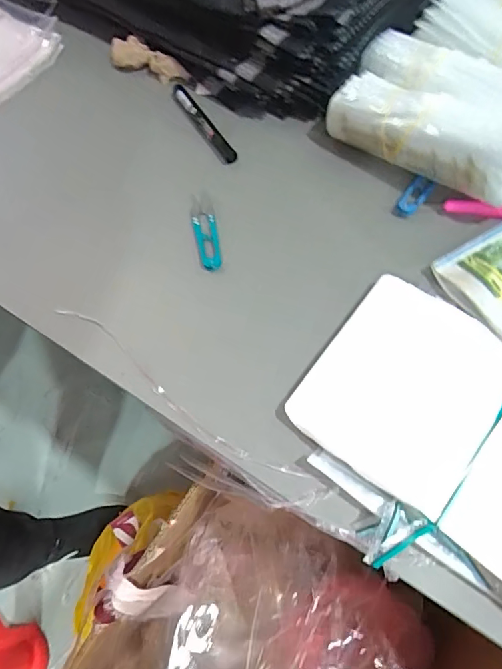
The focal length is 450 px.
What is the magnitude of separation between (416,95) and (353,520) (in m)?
0.419

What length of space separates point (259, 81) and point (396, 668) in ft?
2.135

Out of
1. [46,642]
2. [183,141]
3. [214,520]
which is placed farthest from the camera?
[46,642]

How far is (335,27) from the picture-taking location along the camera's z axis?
1.553 feet

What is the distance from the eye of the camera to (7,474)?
1.106 metres

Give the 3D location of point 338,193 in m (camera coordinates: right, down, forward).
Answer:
(0.098, -0.156, 0.494)

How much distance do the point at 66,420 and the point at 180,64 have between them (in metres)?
0.882

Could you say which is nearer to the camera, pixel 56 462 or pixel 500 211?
pixel 500 211

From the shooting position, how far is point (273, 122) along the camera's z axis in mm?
538

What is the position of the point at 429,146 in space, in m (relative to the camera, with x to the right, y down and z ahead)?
(0.180, -0.188, 0.442)

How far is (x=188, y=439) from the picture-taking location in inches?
15.69

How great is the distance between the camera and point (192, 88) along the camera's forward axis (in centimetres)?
56.6

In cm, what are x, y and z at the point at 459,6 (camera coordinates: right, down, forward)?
(23.3, -36.7, 49.1)

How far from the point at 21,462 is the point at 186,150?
0.910 metres

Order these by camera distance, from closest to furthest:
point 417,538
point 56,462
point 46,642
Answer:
point 417,538 < point 46,642 < point 56,462

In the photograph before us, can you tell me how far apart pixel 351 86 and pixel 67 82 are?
39.8 centimetres

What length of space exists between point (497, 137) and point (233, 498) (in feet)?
1.753

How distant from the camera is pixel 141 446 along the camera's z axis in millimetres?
1084

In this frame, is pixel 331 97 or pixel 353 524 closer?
pixel 353 524

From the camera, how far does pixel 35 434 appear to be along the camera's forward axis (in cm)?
114.1

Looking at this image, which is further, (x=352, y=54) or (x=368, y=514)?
(x=352, y=54)

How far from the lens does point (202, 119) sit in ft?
1.753

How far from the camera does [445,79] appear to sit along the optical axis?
18.10 inches
